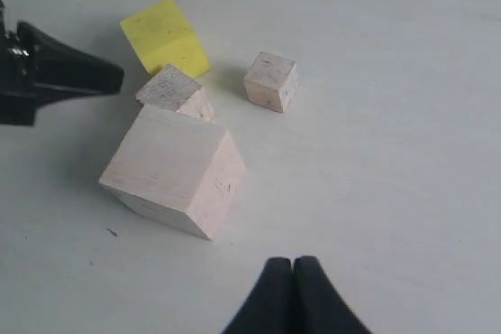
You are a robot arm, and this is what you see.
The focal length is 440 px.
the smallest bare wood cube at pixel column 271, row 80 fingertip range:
0.331 m
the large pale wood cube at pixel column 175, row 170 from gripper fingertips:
0.249 m
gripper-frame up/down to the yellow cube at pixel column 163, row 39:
up by 0.038 m
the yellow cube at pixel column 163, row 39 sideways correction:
left by 0.120 m
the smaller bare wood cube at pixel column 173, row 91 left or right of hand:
left
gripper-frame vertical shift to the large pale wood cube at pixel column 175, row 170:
down by 0.050 m
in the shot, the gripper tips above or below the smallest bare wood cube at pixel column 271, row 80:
below
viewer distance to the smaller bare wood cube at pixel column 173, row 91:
0.414 m
